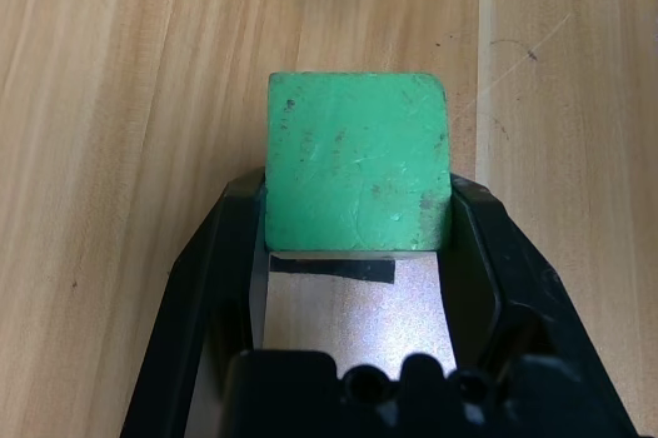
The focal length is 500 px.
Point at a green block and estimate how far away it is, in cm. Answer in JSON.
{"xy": [358, 179], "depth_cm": 10.6}
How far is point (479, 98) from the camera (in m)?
0.221
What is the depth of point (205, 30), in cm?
22.0
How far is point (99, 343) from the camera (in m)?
0.182
